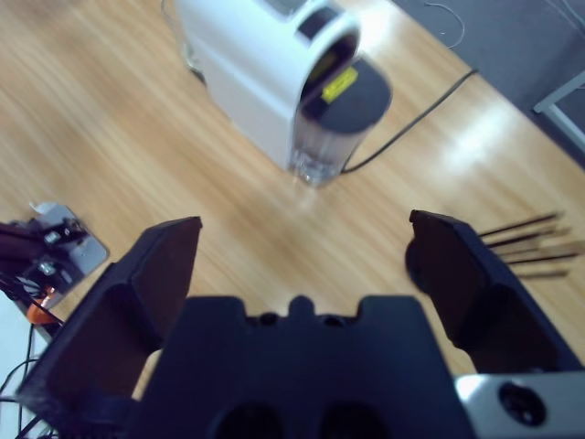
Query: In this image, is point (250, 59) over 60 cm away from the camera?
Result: No
